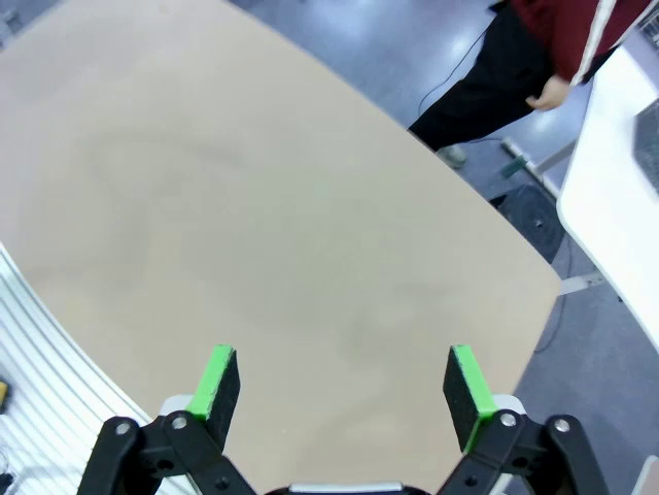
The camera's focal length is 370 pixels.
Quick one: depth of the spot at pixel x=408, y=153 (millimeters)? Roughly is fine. 604mm
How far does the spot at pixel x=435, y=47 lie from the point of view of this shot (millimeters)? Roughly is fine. 1972mm
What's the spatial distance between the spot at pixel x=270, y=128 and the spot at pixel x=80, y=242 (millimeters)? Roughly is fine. 334mm
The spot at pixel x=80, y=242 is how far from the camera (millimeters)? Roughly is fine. 445mm
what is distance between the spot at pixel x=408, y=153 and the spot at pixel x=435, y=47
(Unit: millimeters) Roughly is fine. 1819mm
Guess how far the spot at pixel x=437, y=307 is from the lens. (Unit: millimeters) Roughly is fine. 542mm
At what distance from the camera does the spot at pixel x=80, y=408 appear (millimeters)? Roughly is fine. 501mm
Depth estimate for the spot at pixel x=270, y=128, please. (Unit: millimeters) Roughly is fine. 556mm
